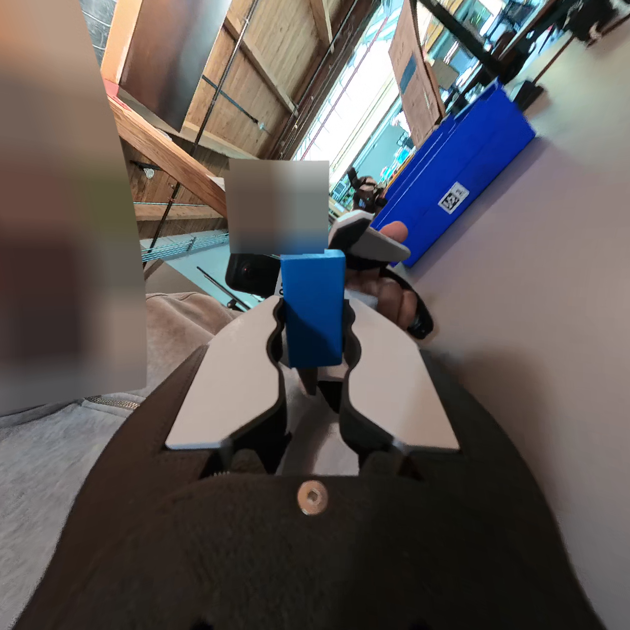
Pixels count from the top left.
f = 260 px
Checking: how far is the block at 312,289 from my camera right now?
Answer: about 4.9 in
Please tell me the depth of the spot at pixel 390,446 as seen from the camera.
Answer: about 2.6 in
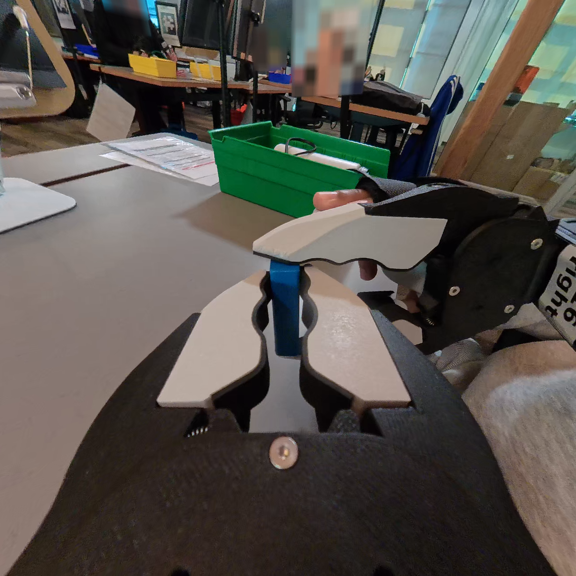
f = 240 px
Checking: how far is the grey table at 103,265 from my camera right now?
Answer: about 11.3 in
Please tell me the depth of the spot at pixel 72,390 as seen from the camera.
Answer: about 7.2 in
